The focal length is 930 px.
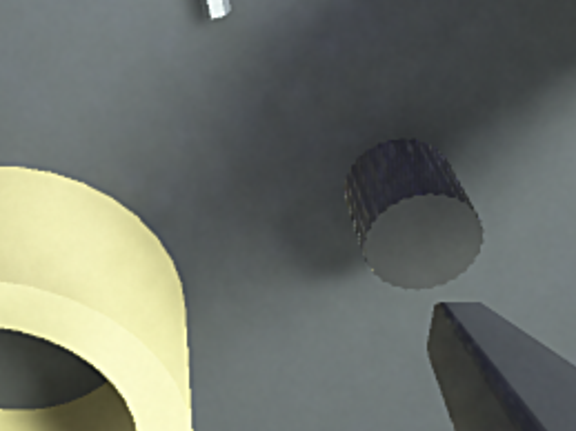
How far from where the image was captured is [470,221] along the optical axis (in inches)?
9.13

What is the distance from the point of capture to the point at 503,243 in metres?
0.271

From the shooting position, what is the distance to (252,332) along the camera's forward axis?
27.8 cm

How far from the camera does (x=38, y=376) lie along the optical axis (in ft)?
0.915

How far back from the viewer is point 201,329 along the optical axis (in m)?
0.276
